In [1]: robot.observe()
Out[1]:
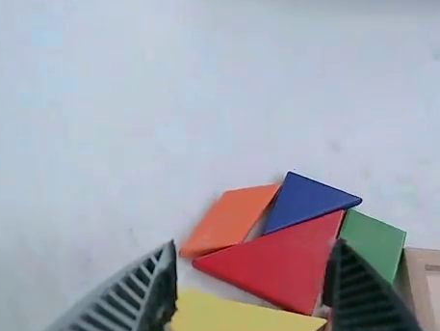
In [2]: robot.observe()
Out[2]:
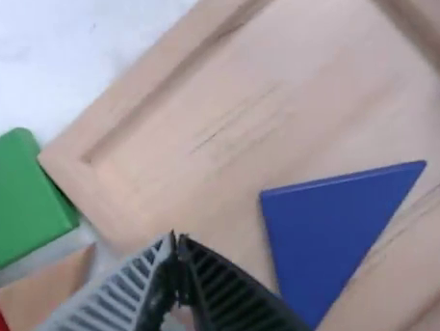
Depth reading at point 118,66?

~13.4 cm

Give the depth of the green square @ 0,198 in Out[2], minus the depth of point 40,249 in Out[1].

-10.3 cm

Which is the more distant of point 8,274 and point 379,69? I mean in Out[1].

point 379,69

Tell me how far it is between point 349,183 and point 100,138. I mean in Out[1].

~15.3 cm

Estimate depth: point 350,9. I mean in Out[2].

~12.7 cm

